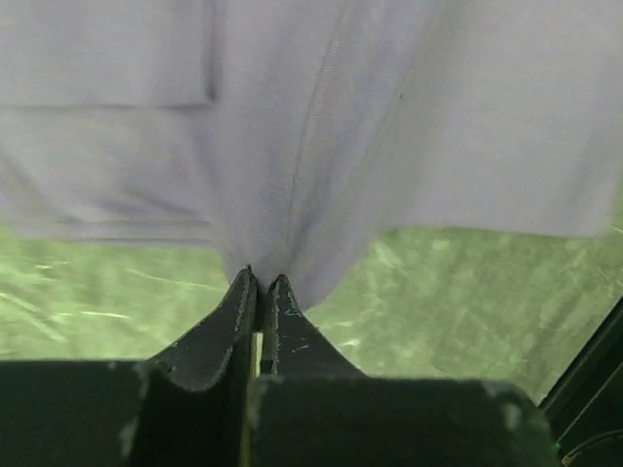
Input: Let me know the depth of the spot at (x=491, y=326).
Output: approximately 0.244 m
Input: Let me know the depth of the spot at (x=352, y=98).
Output: approximately 0.192 m
Input: Let me know the depth of the spot at (x=215, y=355).
Output: approximately 0.082 m
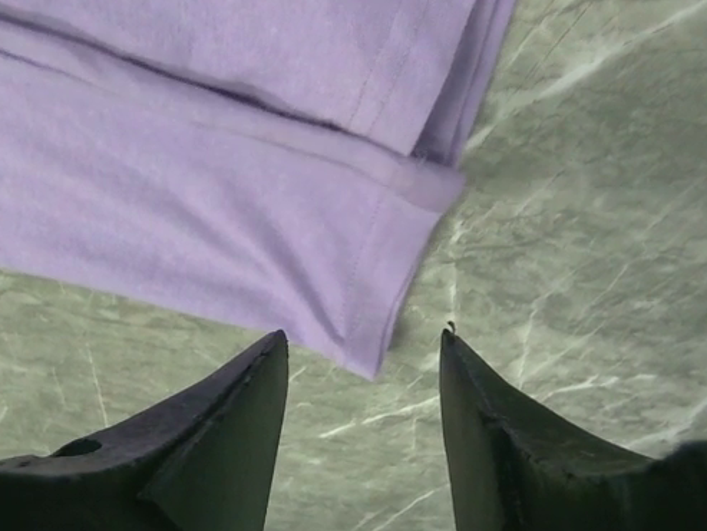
Input: Let me know the depth of the spot at (x=159, y=174).
Output: approximately 0.209 m
Input: Let me know the depth of the spot at (x=418, y=182).
Output: approximately 0.178 m
Input: Let me know the depth of the spot at (x=12, y=201).
Output: approximately 0.229 m
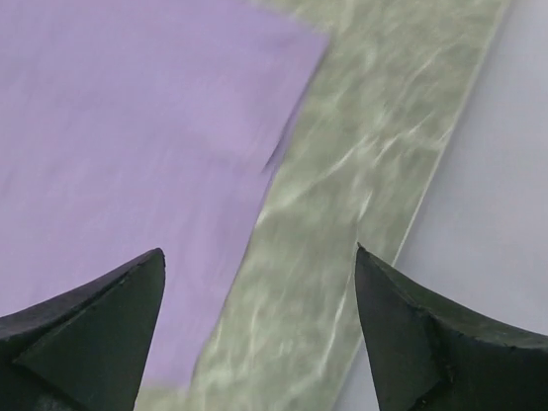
Input: Let me know the depth of the spot at (x=12, y=386).
Output: approximately 0.063 m
Input: Let me know the depth of the spot at (x=157, y=200).
Output: approximately 0.329 m
Input: Let me know the depth of the spot at (x=417, y=110).
Output: approximately 0.374 m
